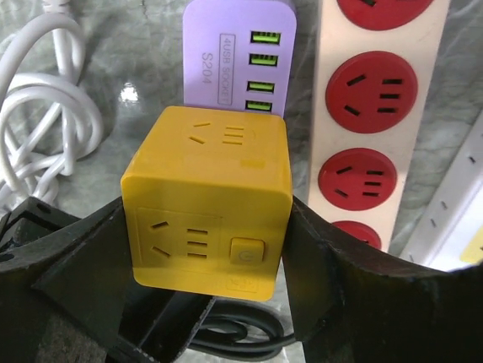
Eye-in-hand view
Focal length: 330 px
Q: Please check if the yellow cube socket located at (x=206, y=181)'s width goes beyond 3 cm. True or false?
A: True
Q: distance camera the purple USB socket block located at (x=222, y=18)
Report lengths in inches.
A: Roughly 5.5 in
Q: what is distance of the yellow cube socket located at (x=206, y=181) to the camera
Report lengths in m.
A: Roughly 0.109 m
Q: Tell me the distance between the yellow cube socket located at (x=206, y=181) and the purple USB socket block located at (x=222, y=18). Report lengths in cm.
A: Roughly 7.3 cm
